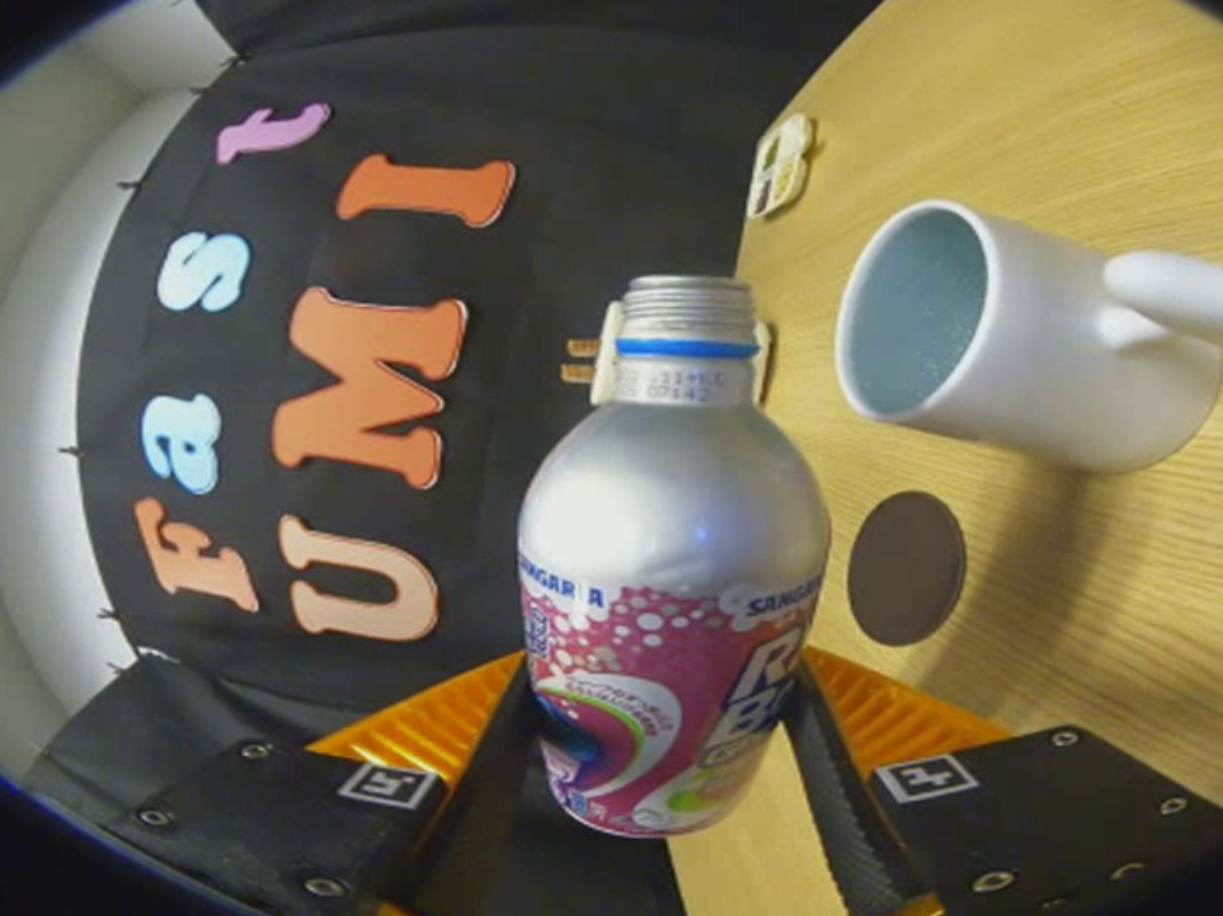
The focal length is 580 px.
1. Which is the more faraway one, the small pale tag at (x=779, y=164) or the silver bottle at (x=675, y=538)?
The small pale tag.
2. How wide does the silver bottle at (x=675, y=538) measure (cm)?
5.9 cm.
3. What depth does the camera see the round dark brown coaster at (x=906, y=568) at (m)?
0.262 m.
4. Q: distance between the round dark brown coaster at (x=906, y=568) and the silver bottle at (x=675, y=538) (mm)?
217 mm.
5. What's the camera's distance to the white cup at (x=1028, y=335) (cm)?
10.6 cm.
